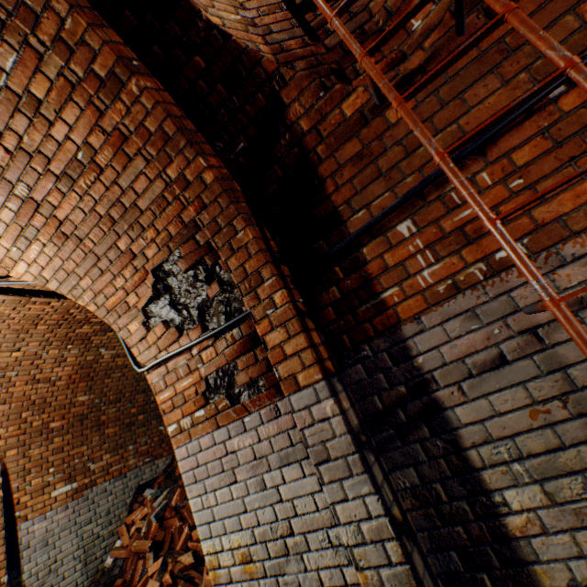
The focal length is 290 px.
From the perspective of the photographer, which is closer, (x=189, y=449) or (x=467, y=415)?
(x=467, y=415)

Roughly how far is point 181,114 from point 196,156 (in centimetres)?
32

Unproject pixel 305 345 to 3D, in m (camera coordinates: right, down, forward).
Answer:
(0.07, 0.28, 1.57)

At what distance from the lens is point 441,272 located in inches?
57.9

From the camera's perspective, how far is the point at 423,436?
57.6 inches

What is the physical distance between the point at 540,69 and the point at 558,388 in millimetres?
1389

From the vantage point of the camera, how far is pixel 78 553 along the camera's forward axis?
487cm

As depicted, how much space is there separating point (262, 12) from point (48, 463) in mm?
7003

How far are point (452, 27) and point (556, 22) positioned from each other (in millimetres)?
409

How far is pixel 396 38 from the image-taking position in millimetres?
1543

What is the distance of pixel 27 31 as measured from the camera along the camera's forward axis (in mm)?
1479

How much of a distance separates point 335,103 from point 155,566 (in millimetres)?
5884

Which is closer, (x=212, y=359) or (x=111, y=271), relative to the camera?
(x=212, y=359)

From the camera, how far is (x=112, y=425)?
20.0 ft

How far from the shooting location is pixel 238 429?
2031 millimetres

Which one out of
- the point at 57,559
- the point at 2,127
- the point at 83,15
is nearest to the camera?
the point at 83,15

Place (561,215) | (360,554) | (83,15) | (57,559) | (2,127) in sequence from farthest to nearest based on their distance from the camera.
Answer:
1. (57,559)
2. (2,127)
3. (83,15)
4. (360,554)
5. (561,215)

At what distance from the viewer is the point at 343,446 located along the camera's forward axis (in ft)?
4.72

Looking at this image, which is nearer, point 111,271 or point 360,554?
point 360,554

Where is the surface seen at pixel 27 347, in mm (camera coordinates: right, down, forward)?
(-4230, 855, 4676)

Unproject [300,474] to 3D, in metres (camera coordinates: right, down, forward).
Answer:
(0.04, 1.10, 1.78)

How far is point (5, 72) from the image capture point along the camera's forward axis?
175cm

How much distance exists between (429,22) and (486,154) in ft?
2.35
